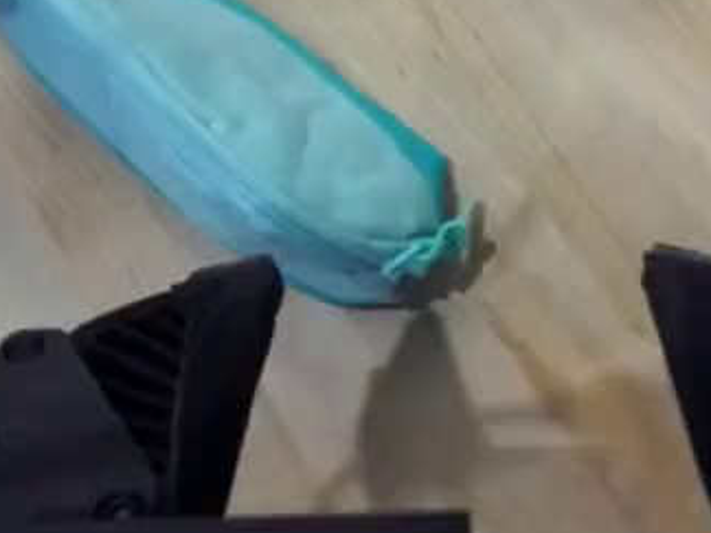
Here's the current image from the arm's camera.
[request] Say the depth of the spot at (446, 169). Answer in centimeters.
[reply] 32.5 centimeters
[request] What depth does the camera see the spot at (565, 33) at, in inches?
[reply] 12.9 inches
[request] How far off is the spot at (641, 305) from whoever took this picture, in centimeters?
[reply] 30.8 centimeters
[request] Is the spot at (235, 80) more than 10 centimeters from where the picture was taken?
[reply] yes
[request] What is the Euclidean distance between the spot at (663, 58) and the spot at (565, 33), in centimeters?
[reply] 4.2 centimeters
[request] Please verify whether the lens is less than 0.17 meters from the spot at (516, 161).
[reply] no
